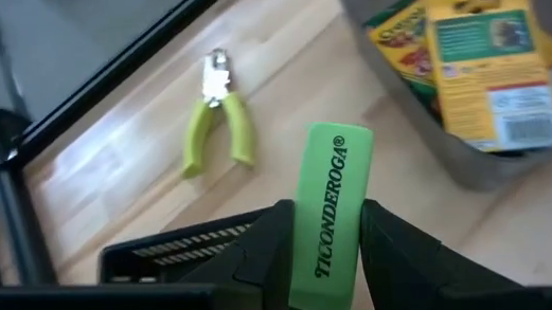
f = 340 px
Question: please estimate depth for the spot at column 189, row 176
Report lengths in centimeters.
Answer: It's 30.1 centimeters away.

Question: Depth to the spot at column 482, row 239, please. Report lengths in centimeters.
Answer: Maybe 21.8 centimeters.

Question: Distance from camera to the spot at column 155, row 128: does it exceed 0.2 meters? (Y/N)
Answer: Y

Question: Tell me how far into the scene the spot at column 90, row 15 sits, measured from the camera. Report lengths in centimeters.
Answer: I'd estimate 198.2 centimeters.

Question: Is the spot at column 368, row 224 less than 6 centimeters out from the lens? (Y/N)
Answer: N

